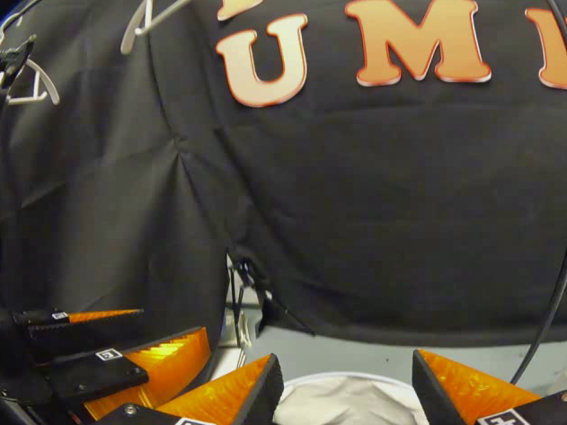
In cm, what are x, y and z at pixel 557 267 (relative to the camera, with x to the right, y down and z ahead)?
(84.7, 19.2, 57.5)

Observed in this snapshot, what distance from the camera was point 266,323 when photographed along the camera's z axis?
130.2 centimetres

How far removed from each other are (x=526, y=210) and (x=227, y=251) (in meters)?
1.022

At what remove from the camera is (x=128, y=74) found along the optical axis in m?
0.811

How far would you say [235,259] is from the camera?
1.063 m

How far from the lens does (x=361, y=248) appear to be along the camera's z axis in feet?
2.794

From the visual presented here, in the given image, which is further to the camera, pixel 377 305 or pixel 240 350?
pixel 240 350

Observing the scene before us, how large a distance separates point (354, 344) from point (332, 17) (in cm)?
134.9

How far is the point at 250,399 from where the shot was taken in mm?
94

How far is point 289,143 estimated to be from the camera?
2.630 ft

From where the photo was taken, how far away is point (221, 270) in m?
1.053

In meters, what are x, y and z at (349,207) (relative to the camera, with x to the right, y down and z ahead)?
(0.187, -0.018, 0.807)

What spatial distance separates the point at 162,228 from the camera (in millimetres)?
902

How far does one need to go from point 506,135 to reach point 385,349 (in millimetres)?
1012

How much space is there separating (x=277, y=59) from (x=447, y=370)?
0.863m

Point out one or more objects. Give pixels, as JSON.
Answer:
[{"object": "hamper", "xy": [303, 402]}]

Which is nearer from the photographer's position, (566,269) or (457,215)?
(566,269)
